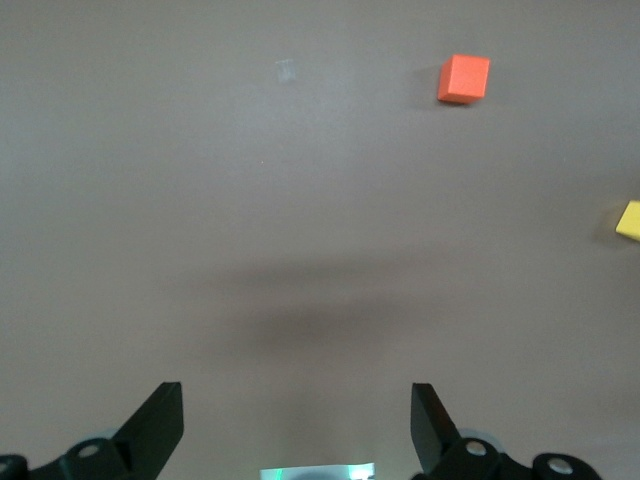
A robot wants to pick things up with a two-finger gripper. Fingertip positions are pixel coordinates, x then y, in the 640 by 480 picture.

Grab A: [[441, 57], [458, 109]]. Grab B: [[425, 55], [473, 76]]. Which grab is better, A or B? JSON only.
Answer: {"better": "A", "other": "finger_hits_object"}

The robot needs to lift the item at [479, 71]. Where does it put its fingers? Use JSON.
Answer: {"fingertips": [[446, 108], [473, 55]]}

